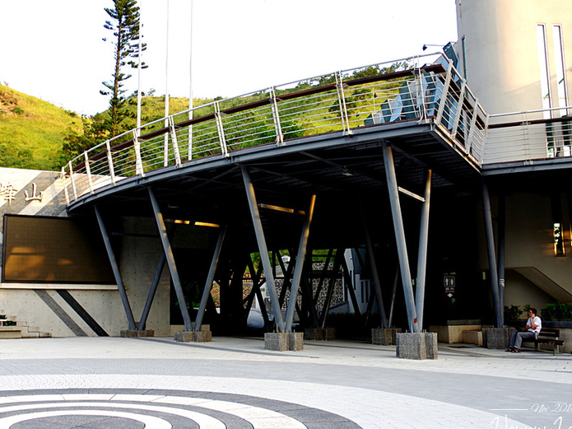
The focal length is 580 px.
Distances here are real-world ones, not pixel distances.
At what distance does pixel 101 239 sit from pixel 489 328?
53.8 feet

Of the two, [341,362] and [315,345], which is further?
[315,345]

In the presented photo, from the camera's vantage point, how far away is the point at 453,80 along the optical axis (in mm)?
15266

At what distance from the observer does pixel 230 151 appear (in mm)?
16873

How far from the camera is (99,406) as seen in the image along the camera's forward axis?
7.78 m

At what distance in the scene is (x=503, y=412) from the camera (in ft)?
26.4

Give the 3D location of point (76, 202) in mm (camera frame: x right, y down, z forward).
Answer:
(-8647, -470, 23384)

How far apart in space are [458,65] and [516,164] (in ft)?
24.2

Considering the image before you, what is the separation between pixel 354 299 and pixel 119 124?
83.0ft

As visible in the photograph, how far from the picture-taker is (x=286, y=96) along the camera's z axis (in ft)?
48.9

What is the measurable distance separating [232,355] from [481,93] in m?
14.6

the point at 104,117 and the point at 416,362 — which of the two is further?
the point at 104,117

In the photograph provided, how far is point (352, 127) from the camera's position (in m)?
14.3

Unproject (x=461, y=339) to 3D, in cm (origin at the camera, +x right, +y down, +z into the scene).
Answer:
(641, 461, 2214)

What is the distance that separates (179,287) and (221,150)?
20.7ft

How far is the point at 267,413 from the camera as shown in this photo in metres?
7.60

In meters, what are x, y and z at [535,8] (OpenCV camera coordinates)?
(9.60, -7.98, 23.35)

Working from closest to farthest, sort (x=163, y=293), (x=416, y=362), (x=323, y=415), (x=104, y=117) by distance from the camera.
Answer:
(x=323, y=415) < (x=416, y=362) < (x=163, y=293) < (x=104, y=117)

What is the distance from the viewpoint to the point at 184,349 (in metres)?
17.8

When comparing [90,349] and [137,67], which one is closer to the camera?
[90,349]

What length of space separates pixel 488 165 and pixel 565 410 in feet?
40.4

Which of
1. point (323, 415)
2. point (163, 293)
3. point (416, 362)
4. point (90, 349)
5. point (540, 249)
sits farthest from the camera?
point (163, 293)

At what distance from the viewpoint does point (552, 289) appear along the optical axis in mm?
22106
